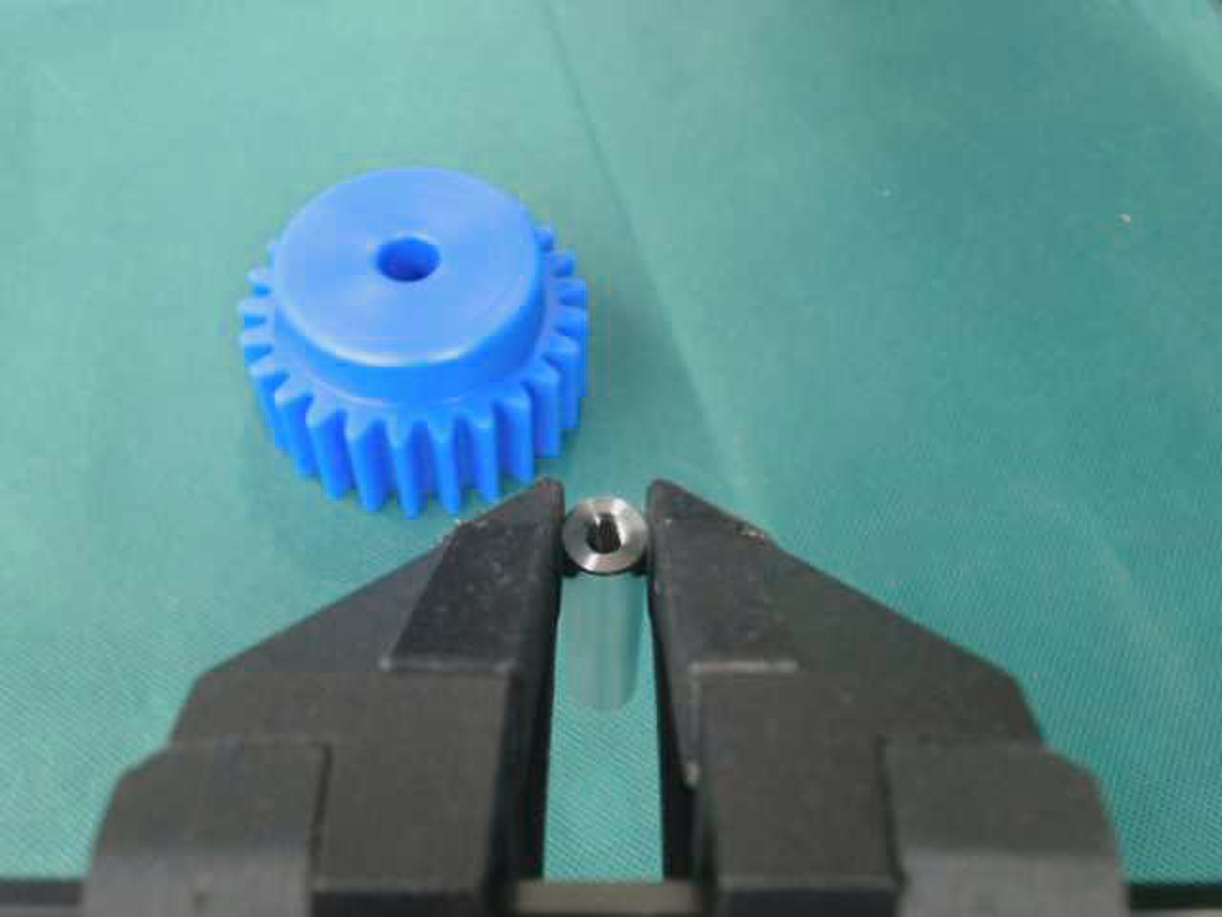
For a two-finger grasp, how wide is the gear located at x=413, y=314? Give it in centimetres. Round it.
8
